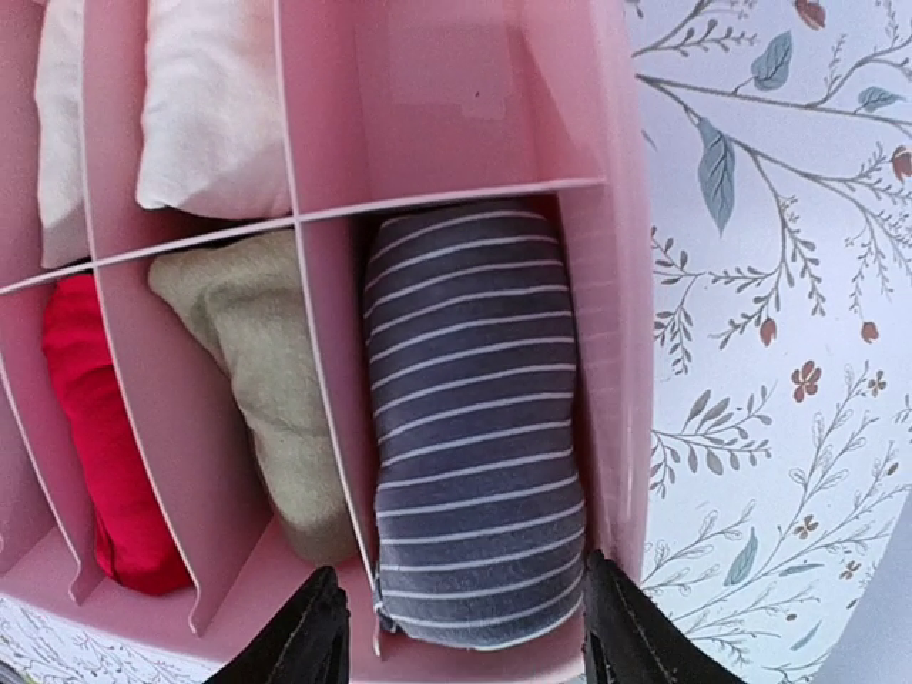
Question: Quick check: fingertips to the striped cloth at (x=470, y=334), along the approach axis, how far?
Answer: The forward offset of the striped cloth at (x=470, y=334) from the gripper's fingertips along the gripper's axis is 3.2 centimeters.

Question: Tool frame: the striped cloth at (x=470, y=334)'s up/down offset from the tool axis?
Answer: According to the wrist camera, the striped cloth at (x=470, y=334) sits relative to the claw's center line at 4.4 centimeters up.

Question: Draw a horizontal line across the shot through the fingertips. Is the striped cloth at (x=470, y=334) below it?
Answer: No.

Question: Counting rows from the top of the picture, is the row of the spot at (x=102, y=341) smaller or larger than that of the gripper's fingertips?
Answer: The row number is smaller for the spot at (x=102, y=341).

